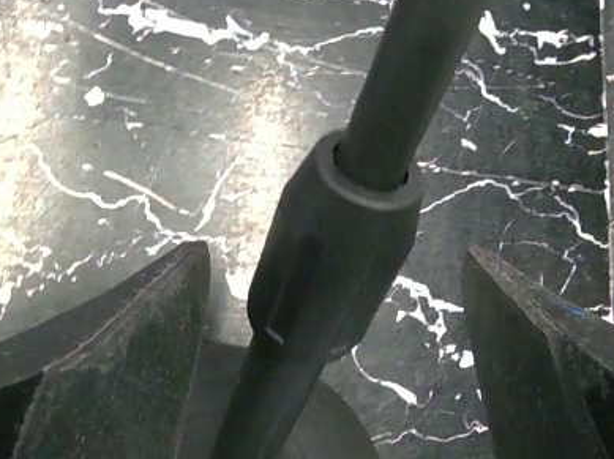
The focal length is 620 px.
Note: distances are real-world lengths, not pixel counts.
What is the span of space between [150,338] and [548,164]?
25.3 cm

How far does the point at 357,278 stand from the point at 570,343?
0.04 m

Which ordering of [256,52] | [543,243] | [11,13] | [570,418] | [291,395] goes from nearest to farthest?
[570,418]
[291,395]
[11,13]
[256,52]
[543,243]

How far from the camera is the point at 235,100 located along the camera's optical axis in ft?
0.82

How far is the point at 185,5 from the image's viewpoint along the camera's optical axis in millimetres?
245

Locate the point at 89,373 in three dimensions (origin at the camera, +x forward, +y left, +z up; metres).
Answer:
(0.084, 0.029, -0.019)

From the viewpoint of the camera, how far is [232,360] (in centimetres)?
23.3

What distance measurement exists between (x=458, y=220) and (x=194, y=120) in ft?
0.42

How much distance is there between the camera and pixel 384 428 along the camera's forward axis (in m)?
0.26

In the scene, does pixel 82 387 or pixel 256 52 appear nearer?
pixel 82 387

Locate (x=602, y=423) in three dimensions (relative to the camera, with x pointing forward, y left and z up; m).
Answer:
(0.072, -0.035, -0.023)

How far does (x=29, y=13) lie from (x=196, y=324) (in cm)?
14.9

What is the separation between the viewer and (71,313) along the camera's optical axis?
10.3cm

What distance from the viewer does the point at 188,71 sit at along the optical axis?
244mm

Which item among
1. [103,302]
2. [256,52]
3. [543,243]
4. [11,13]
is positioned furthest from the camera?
[543,243]

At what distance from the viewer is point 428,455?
0.886ft

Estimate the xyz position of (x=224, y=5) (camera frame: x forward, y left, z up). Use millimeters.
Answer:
(251, 34, 93)

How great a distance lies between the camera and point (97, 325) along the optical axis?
0.10 m

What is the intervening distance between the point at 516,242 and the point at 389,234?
0.21 m

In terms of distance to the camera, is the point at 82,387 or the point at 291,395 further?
the point at 291,395

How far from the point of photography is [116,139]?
23.3 cm

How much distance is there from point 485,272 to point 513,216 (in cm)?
17.9

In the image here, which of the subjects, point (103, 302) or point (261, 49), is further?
point (261, 49)
